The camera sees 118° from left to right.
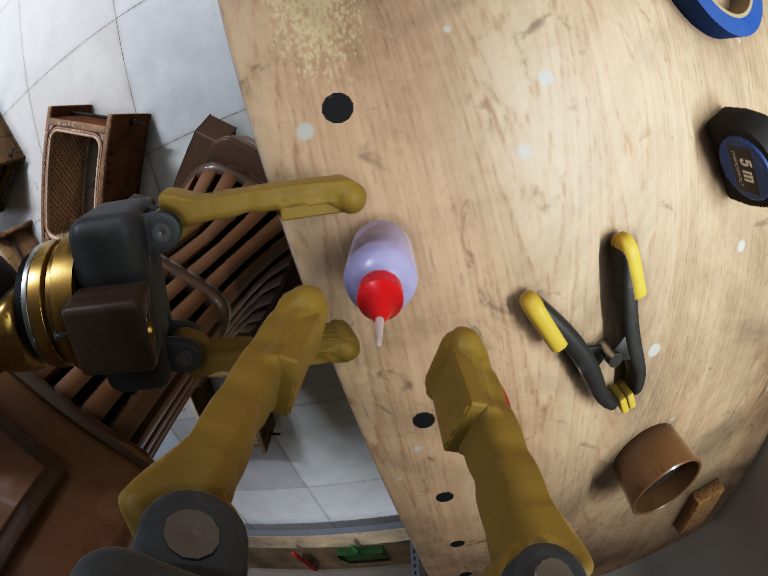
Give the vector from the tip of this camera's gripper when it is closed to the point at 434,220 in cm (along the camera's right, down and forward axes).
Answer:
(3.3, -6.2, 9.1)

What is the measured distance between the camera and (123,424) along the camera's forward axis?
28.6 cm

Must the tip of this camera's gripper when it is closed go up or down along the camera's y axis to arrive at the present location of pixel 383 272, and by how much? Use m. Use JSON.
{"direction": "up", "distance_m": 0.027}

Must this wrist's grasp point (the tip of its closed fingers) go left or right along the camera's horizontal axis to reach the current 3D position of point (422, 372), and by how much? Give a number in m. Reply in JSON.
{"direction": "right", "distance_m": 0.030}

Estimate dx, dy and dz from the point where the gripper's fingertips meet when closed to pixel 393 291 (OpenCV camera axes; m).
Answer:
(0.006, -0.019, 0.023)

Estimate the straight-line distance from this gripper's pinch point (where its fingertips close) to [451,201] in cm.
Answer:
12.1

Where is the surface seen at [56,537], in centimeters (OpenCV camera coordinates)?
(-23.0, 17.5, 14.5)

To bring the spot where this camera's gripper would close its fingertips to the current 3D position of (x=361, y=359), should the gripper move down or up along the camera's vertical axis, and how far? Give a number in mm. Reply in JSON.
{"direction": "down", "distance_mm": 32}

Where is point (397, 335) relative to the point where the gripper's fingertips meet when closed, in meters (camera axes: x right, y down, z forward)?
(0.011, 0.013, 0.124)

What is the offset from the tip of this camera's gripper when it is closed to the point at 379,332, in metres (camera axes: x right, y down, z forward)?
(0.000, -0.004, 0.001)

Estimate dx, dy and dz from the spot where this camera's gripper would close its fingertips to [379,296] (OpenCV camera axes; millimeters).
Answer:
(0, -17, 19)

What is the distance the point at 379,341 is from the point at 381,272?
1.72 inches

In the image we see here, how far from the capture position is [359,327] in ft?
0.838

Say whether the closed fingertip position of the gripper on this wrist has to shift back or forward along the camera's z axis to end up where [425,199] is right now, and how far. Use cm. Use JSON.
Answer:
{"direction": "forward", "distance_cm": 8.6}

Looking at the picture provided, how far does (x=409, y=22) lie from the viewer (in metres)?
0.176

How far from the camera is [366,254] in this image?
0.567 ft

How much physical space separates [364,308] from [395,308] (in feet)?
0.044

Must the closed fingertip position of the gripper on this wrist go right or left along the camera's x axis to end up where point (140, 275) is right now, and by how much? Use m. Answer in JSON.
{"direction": "left", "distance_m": 0.100}

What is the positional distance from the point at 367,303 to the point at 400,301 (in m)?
0.015

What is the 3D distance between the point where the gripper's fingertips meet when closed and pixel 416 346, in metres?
0.132
